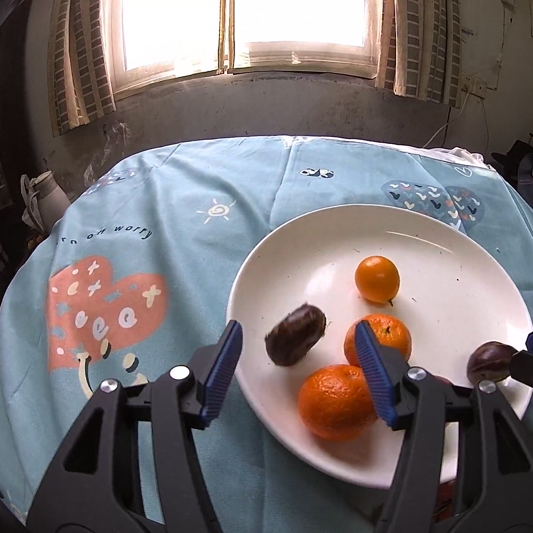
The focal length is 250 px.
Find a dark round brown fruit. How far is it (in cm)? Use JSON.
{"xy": [489, 361], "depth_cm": 12.2}
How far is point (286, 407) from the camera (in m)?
0.127
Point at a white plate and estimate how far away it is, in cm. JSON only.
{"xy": [457, 300], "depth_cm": 20.3}
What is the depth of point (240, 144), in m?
0.459
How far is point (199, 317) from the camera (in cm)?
16.9
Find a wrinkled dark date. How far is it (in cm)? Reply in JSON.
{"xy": [289, 341], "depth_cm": 13.6}
